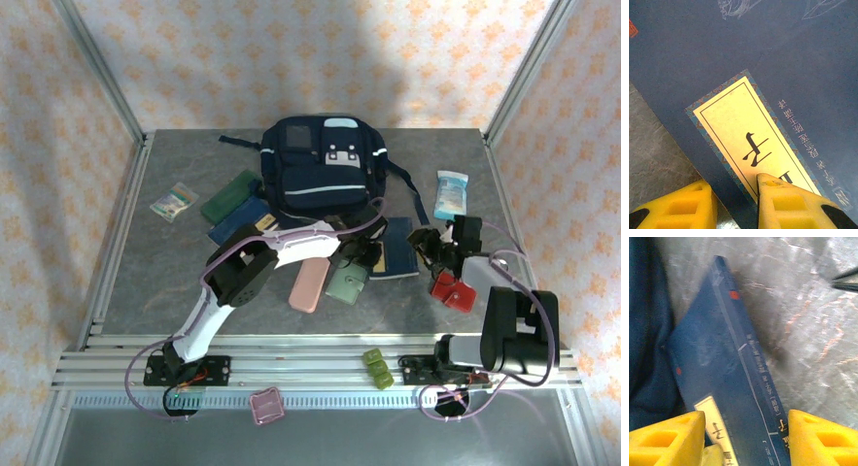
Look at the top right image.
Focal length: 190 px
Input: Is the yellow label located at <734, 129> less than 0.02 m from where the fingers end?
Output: No
